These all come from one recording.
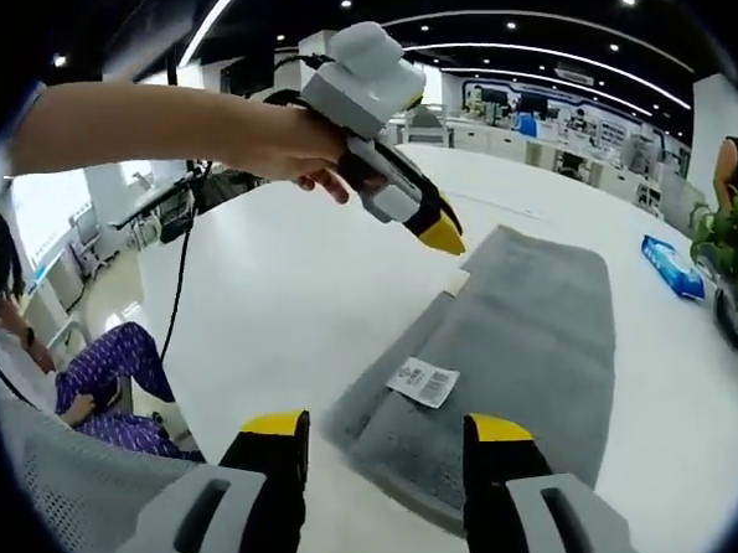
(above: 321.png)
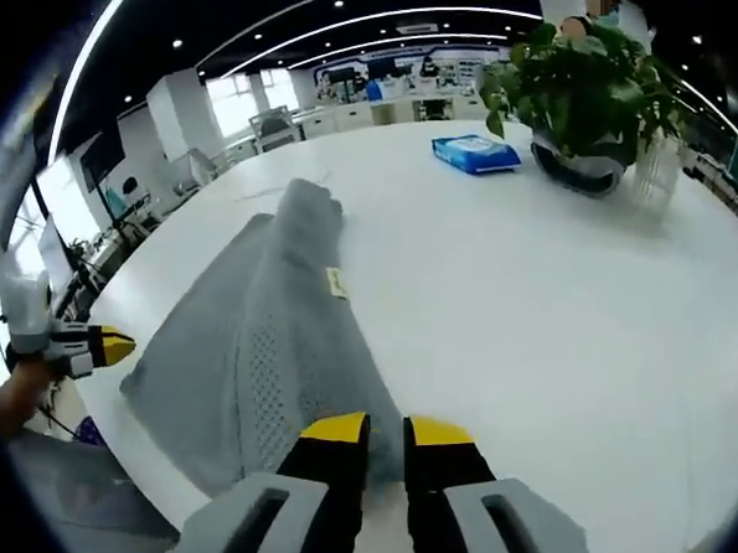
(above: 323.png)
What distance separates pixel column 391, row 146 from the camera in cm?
62.9 cm

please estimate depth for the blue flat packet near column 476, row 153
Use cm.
38.3 cm

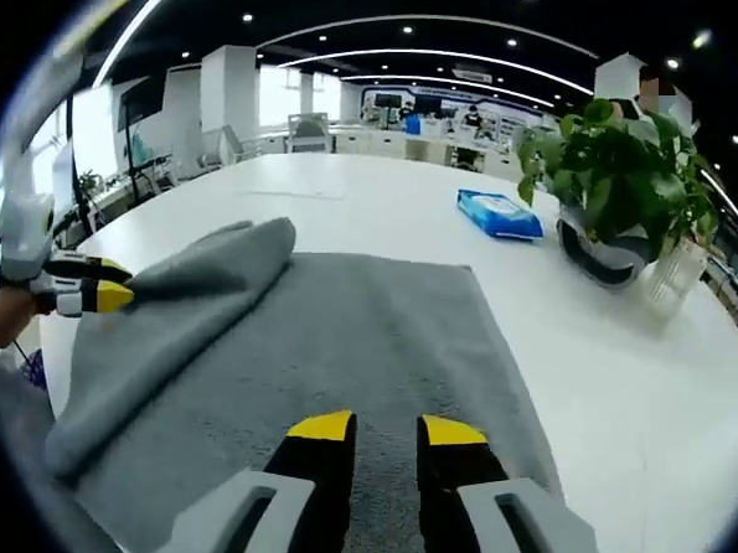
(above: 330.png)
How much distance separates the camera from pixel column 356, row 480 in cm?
11.1 cm

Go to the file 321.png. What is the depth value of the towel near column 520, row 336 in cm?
19.4 cm

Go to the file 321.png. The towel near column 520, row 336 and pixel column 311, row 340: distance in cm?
18.5 cm

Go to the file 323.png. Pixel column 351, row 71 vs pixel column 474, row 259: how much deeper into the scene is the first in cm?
407.2 cm

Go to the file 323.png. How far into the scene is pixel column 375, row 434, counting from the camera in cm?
12.0 cm

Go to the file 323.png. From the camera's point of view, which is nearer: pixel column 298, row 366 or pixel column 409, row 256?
pixel column 298, row 366

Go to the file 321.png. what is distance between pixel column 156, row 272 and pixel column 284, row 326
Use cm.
34.9 cm

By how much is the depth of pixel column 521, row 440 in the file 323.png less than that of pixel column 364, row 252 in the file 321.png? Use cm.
23.4 cm

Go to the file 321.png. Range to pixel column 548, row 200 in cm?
51.0 cm

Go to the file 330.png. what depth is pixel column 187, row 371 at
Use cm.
16.0 cm

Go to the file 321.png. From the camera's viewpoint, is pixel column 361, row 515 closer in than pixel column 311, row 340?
yes

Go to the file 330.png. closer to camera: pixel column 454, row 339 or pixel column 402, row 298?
pixel column 454, row 339

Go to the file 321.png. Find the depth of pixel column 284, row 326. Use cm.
24.4 cm

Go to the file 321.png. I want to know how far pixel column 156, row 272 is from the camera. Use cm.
37.5 cm

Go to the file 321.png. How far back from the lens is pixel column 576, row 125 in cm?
340.5 cm

